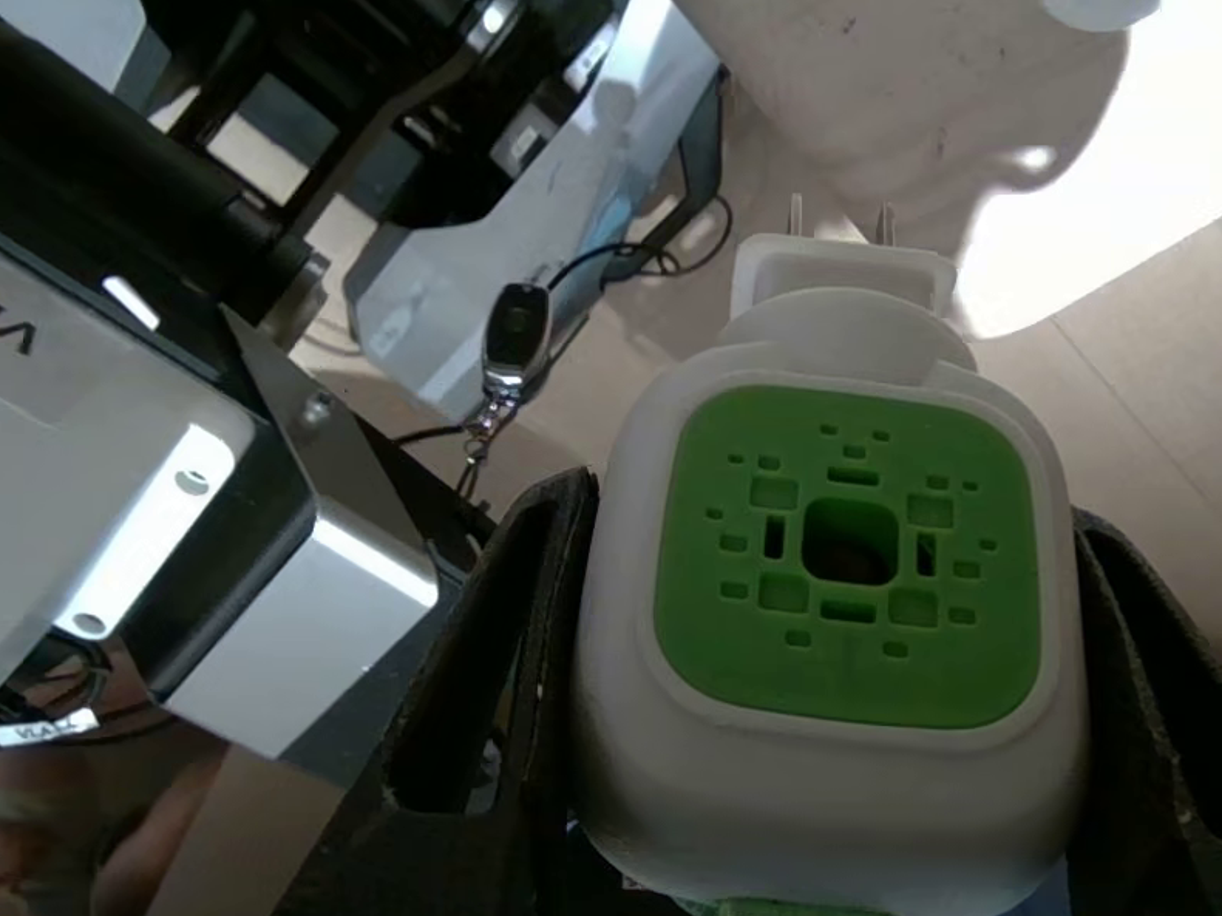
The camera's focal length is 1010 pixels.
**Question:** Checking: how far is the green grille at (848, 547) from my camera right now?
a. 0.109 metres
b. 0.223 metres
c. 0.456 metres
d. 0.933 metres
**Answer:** a. 0.109 metres

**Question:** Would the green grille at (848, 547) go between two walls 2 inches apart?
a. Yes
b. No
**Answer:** a. Yes

